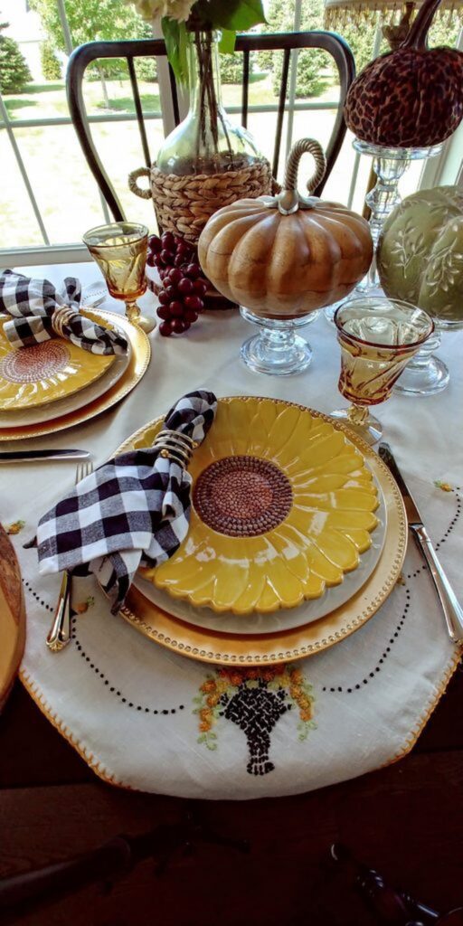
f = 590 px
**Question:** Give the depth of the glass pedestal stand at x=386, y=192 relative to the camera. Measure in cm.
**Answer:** 98.3cm.

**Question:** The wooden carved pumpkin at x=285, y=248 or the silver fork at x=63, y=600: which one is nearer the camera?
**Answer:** The silver fork.

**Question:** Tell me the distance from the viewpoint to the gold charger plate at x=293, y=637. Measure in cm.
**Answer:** 54.2cm.

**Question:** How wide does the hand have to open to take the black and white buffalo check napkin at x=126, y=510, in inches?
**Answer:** 4.5in.

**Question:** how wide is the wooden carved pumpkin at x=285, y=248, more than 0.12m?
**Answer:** Yes.

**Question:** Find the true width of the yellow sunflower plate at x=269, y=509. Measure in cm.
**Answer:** 23.7cm.

